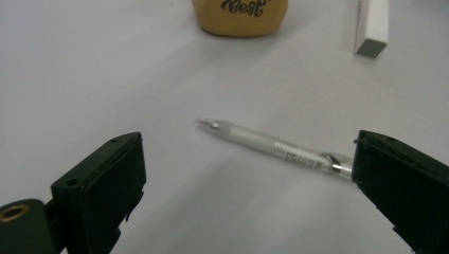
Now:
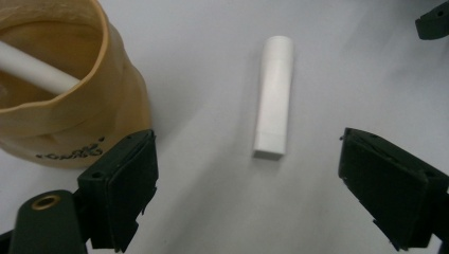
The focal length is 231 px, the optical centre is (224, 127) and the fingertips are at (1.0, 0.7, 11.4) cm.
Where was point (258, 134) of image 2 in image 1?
[367, 30]
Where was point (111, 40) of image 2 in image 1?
out of view
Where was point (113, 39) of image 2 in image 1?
out of view
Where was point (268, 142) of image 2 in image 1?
[375, 34]
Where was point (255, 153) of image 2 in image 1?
[362, 46]
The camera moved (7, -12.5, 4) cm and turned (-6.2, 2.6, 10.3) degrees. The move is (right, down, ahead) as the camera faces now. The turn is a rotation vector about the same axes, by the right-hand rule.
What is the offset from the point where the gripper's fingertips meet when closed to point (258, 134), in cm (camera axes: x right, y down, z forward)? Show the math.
Same point in image 1: (367, 30)
Lens distortion: small
Corrected for the turn = (367, 30) rotated by (6.2, -2.6, -10.3) degrees = (338, -22)
Disparity in y = -22 - 134 = -156 px
Pixels from centre = -22 - 127 = -149 px
Depth = (focal length * move down - pixels from centre * move ahead) / disparity = (231 * (-12.5) - (-149) * 4) / (-156) = (-2887.5 - (-596)) / (-156) = -2291.5 / (-156) = 14.7 cm
Right of the camera = (x - centre x) * depth / focal length = (258 - 224) * 14.7 / 231 = 2.2 cm
Down from the camera = (y - centre y) * depth / focal length = (134 - 127) * 14.7 / 231 = 0.4 cm
From the fingertips = (right, down, depth) - fingertips = (2.2, 0.4, 14.7) - (1.0, 0.7, 11.4) = (1.2, -0.3, 3.3) cm
If I closed now, would that point be between the fingertips? no
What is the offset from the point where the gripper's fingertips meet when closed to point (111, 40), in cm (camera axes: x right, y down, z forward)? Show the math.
Same point in image 1: out of view, so can't triangulate
Depth ≈ 10.1 cm
Right of the camera = (x - centre x) * depth / focal length = (111 - 224) * 10.1 / 231 = -4.9 cm
Down from the camera = (y - centre y) * depth / focal length = (40 - 127) * 10.1 / 231 = -3.8 cm
From the fingertips = (right, down, depth) - fingertips = (-4.9, -3.8, 10.1) - (1.0, 0.7, 11.4) = (-5.9, -4.5, -1.3) cm
If I closed now, would that point be between the fingertips? no
